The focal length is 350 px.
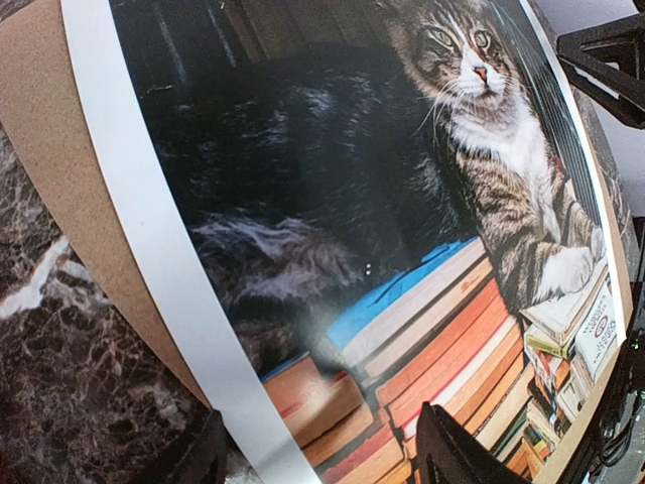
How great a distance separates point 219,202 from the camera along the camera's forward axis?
9.9cm

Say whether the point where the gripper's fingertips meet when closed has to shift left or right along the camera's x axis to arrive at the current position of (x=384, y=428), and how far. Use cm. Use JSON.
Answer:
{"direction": "right", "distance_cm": 2.4}

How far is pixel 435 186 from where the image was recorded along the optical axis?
0.441ft

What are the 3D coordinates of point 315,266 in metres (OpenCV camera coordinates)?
(0.001, 0.007, 0.110)

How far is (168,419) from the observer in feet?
0.294

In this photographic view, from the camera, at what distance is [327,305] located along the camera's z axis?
0.364 feet

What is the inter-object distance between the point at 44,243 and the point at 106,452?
6.6 centimetres

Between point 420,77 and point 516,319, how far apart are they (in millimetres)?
127

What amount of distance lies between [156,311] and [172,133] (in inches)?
2.05

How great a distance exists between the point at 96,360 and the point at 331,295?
3.00 inches

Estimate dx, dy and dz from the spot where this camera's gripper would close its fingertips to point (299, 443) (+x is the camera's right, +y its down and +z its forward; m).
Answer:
(-0.007, 0.013, 0.011)

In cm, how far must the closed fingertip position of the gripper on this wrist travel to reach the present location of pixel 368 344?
3.4

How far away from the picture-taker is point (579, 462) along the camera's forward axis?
203 mm

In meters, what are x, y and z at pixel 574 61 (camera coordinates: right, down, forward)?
(0.169, -0.118, 0.157)

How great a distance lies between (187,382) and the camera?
9.2 cm

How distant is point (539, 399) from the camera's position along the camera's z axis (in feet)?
0.533

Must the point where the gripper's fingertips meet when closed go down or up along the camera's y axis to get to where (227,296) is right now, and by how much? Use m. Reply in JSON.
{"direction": "up", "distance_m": 0.038}

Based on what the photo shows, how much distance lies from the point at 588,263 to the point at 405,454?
0.196 meters

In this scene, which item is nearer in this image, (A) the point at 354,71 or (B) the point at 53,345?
(B) the point at 53,345

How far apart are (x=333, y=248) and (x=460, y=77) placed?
0.115 meters

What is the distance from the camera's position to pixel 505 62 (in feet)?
0.571

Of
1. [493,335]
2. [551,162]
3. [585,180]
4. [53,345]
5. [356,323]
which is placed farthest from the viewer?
[585,180]

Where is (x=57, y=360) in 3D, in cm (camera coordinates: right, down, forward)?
(-7.4, 3.4, 7.7)

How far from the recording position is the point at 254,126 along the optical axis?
105mm

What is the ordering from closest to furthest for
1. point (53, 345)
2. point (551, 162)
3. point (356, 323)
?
point (53, 345), point (356, 323), point (551, 162)

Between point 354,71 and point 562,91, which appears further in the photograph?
point 562,91
